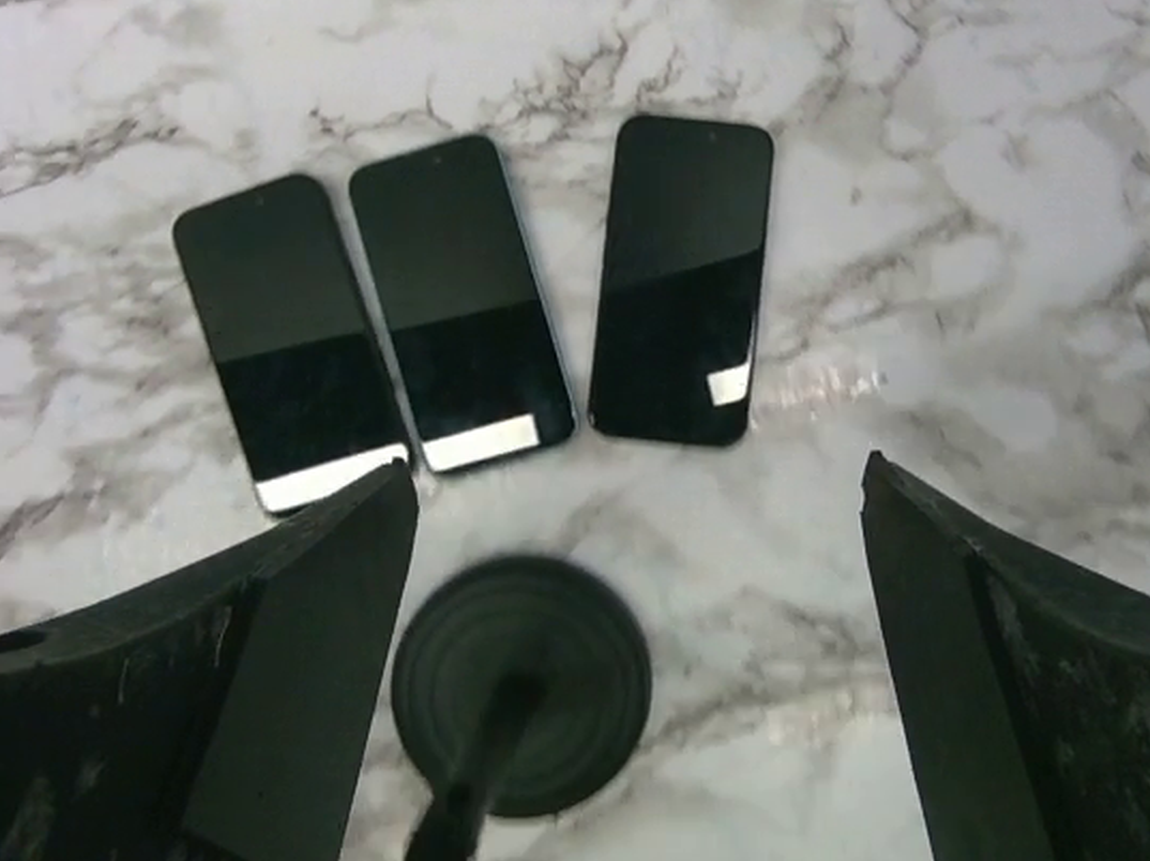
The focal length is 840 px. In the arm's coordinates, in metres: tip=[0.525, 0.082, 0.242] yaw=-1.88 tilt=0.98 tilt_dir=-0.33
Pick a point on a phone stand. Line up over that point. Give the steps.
Phone stand: at (521, 662)
Spot straight below the gripper: (649, 470)
Gap right in the picture ≈ -0.057 m
Gap up in the picture ≈ -0.082 m
Picture right, in the arm's axes = (cos(yaw), sin(yaw)) = (cos(-1.88), sin(-1.88)) = (-0.304, -0.953)
Picture up, in the arm's axes = (-sin(yaw), cos(yaw)) = (0.953, -0.304)
Move = gap right × picture right + gap up × picture up = -0.057 × (-0.304, -0.953) + (-0.082) × (0.953, -0.304) = (-0.061, 0.079) m
Goal = tip + move = (0.525, 0.082) + (-0.061, 0.079) = (0.464, 0.161) m
Distance to move = √((-0.061)² + 0.079²) = 0.100 m
Lined up already (within 0.02 m)? 0.100 ≥ 0.02, so no
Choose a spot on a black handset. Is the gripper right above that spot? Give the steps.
Black handset: at (264, 255)
Spot straight below the gripper: (649, 470)
Gap right in the picture ≈ -0.171 m
Gap up in the picture ≈ 0.098 m
Picture right, in the arm's axes = (cos(yaw), sin(yaw)) = (cos(-1.88), sin(-1.88)) = (-0.304, -0.953)
Picture up, in the arm's axes = (-sin(yaw), cos(yaw)) = (0.953, -0.304)
Move = gap right × picture right + gap up × picture up = -0.171 × (-0.304, -0.953) + 0.098 × (0.953, -0.304) = (0.145, 0.133) m
Goal = tip + move = (0.525, 0.082) + (0.145, 0.133) = (0.670, 0.215) m
Distance to move = √(0.145² + 0.133²) = 0.197 m
Lined up (within 0.02 m)? 0.197 ≥ 0.02, so no
